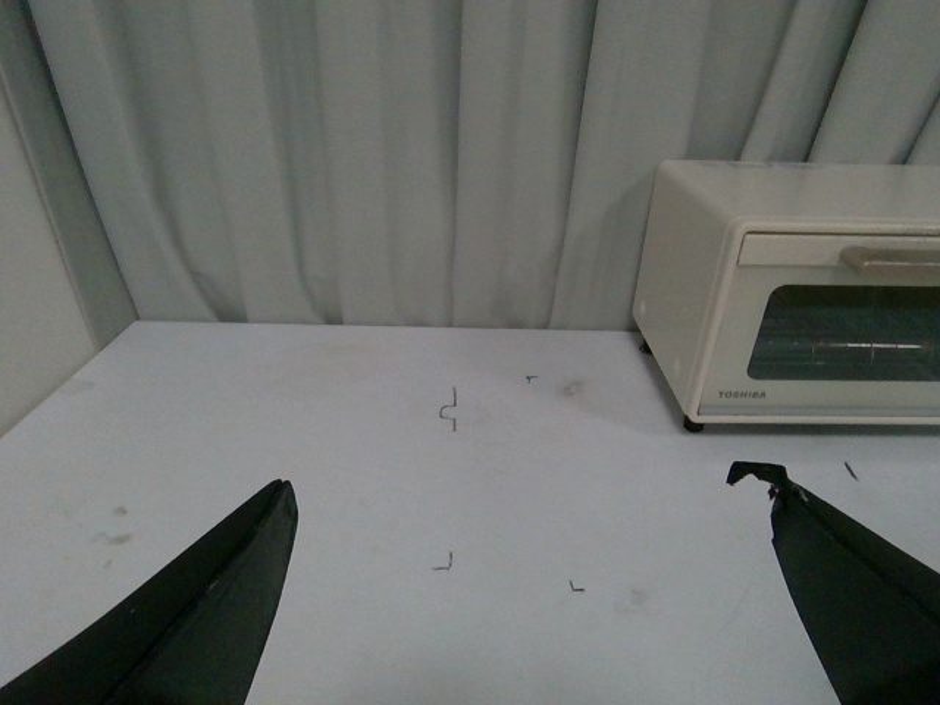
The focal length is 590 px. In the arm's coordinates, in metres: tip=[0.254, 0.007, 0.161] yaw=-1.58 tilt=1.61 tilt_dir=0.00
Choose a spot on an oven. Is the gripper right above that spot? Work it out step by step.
Oven: pixel (801, 294)
Going straight down, the gripper lands: below the picture
Error right in the picture: about 0.251 m
Error up in the picture: about 0.343 m
Picture right, in the arm's axes = (cos(yaw), sin(yaw)) = (cos(-1.58), sin(-1.58)) = (-0.009, -1.000)
Picture up, in the arm's axes = (-sin(yaw), cos(yaw)) = (1.000, -0.009)
Move = error right * picture right + error up * picture up = 0.251 * (-0.009, -1.000) + 0.343 * (1.000, -0.009) = (0.341, -0.254) m
New position = tip + move = (0.254, 0.007) + (0.341, -0.254) = (0.595, -0.247) m
Length of the move = sqrt(0.341^2 + (-0.254)^2) = 0.425 m
Lined up (within 0.02 m)? 0.425 >= 0.02, so no
